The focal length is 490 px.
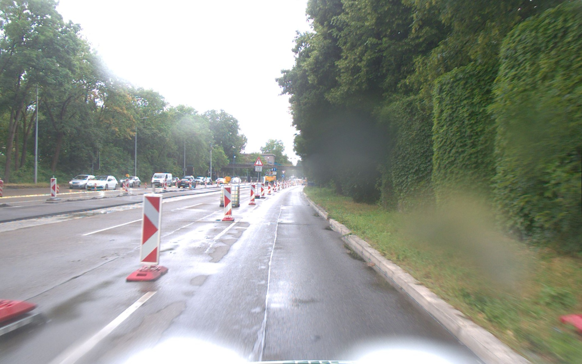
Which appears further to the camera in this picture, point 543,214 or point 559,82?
point 559,82

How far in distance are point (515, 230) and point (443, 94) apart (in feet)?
18.4

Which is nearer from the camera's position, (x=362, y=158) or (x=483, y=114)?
(x=483, y=114)

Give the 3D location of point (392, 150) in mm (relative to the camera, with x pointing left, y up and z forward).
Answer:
(-3851, 1103, 19600)

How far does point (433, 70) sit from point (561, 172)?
1013 cm

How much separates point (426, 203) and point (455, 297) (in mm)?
12703

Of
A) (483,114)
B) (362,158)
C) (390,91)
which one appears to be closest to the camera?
(483,114)

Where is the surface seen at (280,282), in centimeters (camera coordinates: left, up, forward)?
(23, -147, 729)

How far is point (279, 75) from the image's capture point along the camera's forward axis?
95.5 ft

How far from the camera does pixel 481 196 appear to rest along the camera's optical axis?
1314 centimetres

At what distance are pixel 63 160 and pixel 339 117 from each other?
39.8 metres

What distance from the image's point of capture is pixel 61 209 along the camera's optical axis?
21139 mm

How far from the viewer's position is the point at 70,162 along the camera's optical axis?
56731mm

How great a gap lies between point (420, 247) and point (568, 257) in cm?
264

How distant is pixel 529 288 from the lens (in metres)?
6.10

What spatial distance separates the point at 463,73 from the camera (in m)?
13.7

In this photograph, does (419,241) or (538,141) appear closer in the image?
(538,141)

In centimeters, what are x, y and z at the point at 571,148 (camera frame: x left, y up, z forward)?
(-432, 46, 766)

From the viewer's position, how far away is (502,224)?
35.6 ft

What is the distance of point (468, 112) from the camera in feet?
44.6

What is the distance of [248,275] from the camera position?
7.80 meters

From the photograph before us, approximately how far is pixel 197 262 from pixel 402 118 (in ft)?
39.5

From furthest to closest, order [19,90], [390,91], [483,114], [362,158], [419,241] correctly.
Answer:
[19,90]
[362,158]
[390,91]
[483,114]
[419,241]
